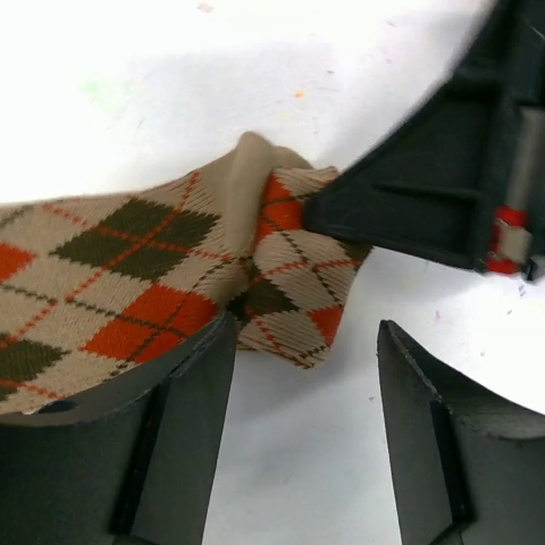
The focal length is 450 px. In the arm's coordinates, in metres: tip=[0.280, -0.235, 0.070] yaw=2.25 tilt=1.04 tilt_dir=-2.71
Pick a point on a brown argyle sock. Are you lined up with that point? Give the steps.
Brown argyle sock: pixel (82, 288)
Where the gripper would land if lowered straight down: (282, 327)
Offset right in the image ≈ -0.074 m
Offset up in the image ≈ 0.013 m
Image right, in the arm's axes = (cos(yaw), sin(yaw)) = (cos(2.25), sin(2.25)) = (-0.628, 0.778)
Image up, in the arm's axes = (-sin(yaw), cos(yaw)) = (-0.778, -0.628)
Move = offset right * image right + offset up * image up = -0.074 * (-0.628, 0.778) + 0.013 * (-0.778, -0.628) = (0.036, -0.066) m
Target = tip + move = (0.280, -0.235) + (0.036, -0.066) = (0.316, -0.301) m
Distance to move = sqrt(0.036^2 + (-0.066)^2) = 0.075 m
Lined up (within 0.02 m)? 0.075 >= 0.02, so no
